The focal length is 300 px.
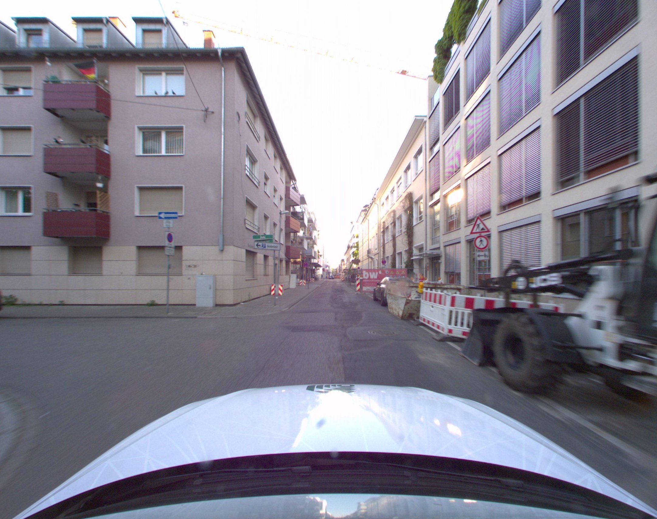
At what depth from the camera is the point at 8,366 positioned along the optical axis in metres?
5.04

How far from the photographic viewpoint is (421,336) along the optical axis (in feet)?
23.2

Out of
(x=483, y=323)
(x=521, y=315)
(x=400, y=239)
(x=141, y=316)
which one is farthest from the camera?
(x=400, y=239)

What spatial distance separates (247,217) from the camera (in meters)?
16.6

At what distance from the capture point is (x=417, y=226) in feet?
82.1

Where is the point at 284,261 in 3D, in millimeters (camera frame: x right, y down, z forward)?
(-4043, 167, 26945)

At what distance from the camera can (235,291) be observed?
44.7 ft

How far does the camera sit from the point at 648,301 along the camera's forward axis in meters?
2.64

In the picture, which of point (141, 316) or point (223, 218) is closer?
point (141, 316)

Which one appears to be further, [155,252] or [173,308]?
[155,252]

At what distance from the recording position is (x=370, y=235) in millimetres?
55904

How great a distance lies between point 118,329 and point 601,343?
406 inches

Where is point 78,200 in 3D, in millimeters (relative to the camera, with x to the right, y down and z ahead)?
(-12254, -2851, 14577)

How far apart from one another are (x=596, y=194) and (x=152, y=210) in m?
15.6

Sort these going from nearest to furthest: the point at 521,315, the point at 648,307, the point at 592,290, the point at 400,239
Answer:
the point at 648,307 → the point at 592,290 → the point at 521,315 → the point at 400,239

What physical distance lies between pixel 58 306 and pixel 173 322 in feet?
27.7

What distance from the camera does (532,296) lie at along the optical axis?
17.3ft

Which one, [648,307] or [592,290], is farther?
[592,290]

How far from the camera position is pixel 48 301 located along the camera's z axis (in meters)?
13.6

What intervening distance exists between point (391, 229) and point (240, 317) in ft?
94.2

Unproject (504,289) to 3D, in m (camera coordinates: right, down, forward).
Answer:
(3.17, 0.54, 5.29)

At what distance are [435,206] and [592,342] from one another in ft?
62.5

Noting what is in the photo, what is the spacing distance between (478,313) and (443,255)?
14429 mm
